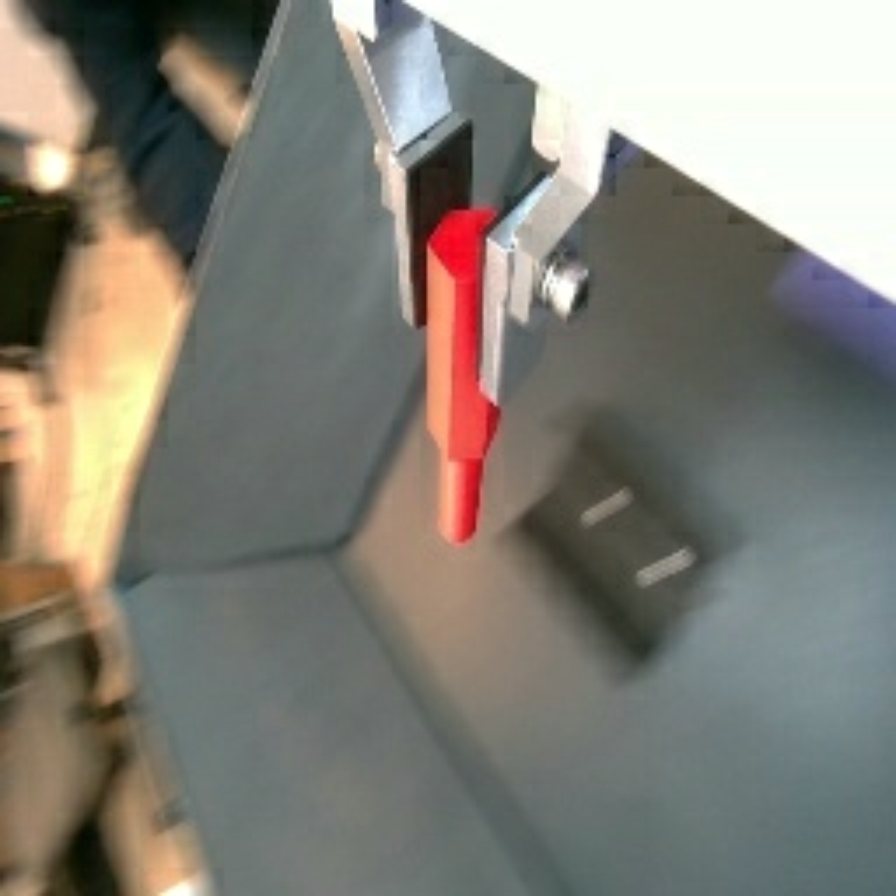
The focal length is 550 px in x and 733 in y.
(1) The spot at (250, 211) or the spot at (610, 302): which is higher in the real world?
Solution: The spot at (250, 211) is higher.
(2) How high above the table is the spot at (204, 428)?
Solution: Its height is 4.6 inches.
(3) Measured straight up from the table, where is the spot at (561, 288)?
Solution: It's 11.6 inches up.
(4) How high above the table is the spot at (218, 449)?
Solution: Its height is 4.1 inches.
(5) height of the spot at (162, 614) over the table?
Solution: Its height is 4.9 inches.
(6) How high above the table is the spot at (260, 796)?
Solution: Its height is 4.4 inches.
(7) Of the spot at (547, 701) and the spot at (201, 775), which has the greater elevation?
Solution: The spot at (201, 775) is higher.
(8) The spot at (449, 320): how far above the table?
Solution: It's 11.2 inches up.
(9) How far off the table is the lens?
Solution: It's 15.6 inches up.
